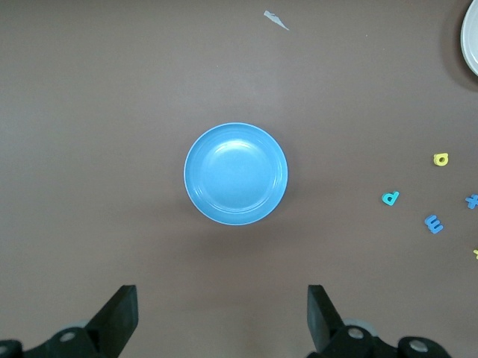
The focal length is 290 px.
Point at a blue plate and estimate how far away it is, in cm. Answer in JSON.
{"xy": [236, 164], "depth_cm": 56.5}
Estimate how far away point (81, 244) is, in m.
0.590
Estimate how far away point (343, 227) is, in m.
0.595
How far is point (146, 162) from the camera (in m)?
0.566
